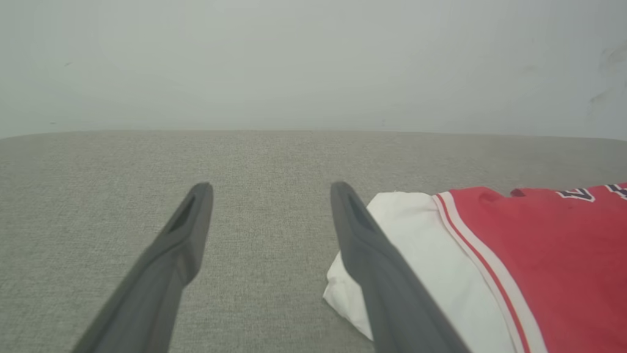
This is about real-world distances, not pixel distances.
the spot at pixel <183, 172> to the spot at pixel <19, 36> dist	42.6cm
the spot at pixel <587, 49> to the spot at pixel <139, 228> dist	83.2cm
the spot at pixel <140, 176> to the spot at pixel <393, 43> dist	46.6cm
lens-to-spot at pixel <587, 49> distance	60.8cm
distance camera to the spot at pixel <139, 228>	22.6cm
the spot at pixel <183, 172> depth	29.5cm
